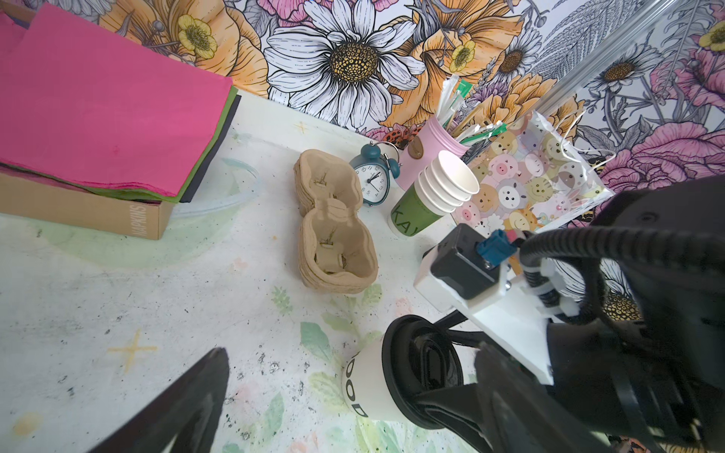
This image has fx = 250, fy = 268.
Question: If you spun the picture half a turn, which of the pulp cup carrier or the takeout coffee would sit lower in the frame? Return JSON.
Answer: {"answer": "the pulp cup carrier"}

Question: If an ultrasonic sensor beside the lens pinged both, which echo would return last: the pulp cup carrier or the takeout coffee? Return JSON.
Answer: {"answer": "the pulp cup carrier"}

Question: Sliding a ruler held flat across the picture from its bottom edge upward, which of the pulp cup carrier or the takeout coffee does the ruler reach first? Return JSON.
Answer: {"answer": "the takeout coffee"}

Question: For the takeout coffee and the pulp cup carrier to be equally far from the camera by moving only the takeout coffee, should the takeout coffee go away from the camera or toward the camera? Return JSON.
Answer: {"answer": "away from the camera"}

